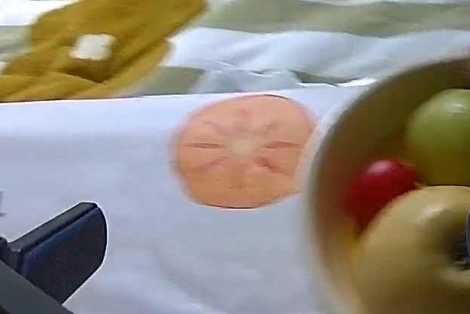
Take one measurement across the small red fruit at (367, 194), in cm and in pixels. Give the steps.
Physical size ≈ 3.6 cm
Edges: (345, 212), (406, 165)
Size in pixels = sqrt((406 - 345)^2 + (212 - 165)^2) = 77 px
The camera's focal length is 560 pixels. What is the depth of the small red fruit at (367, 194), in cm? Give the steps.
Depth = focal length * physical size / size in pixels = 560 * 3.6 / 77 = 26.2 cm
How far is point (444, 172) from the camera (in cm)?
24.8
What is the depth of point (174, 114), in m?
0.334
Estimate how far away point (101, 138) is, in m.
0.321
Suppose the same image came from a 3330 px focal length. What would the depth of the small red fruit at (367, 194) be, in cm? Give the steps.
Depth = focal length * physical size / size in pixels = 3330 * 3.6 / 77 = 155.7 cm
